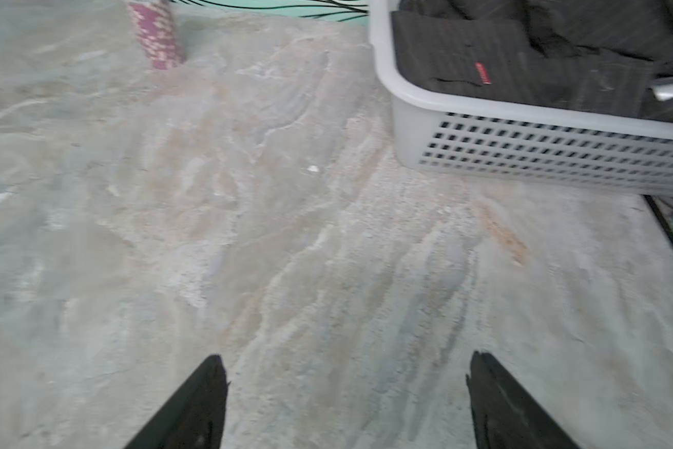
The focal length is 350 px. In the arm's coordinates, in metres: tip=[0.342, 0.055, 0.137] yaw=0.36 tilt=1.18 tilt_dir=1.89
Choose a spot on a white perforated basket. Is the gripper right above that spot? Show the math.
White perforated basket: pixel (533, 145)
Spot straight below the gripper: (316, 435)
Gap right in the picture ~ 0.151 m
Gap up in the picture ~ 0.161 m
Picture right, in the arm's axes = (cos(yaw), sin(yaw)) = (cos(0.36), sin(0.36)) = (0.936, 0.352)
Picture up, in the arm's axes = (-sin(yaw), cos(yaw)) = (-0.352, 0.936)
Move = gap right * picture right + gap up * picture up = 0.151 * (0.936, 0.352) + 0.161 * (-0.352, 0.936) = (0.085, 0.204) m
Goal = tip + move = (0.342, 0.055) + (0.085, 0.204) = (0.427, 0.259) m
Distance to move = sqrt(0.085**2 + 0.204**2) = 0.221 m
Lined up (within 0.02 m)? 0.221 >= 0.02, so no
